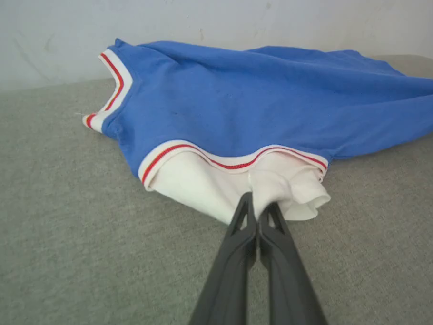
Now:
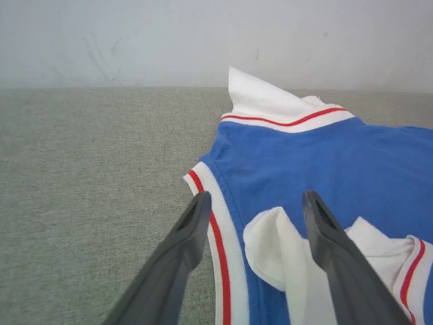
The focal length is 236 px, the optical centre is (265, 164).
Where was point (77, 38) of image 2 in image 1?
[6, 40]
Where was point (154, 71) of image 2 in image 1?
[95, 64]
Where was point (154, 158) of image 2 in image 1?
[89, 150]
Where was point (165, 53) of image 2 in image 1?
[103, 43]
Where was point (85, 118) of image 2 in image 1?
[18, 120]
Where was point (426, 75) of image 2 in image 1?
[378, 37]
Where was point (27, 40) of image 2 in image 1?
out of view
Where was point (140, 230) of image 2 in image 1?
[76, 219]
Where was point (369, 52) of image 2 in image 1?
[317, 19]
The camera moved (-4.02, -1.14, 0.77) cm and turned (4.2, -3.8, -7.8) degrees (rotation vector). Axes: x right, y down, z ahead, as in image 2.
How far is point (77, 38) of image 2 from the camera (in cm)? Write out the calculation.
In image 1: (6, 40)
Lens distortion: too large to triangulate
Depth by eye ≈ 33.5 cm
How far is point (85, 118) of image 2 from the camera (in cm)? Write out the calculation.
In image 1: (18, 120)
Lens distortion: too large to triangulate
Depth by eye ≈ 22.8 cm
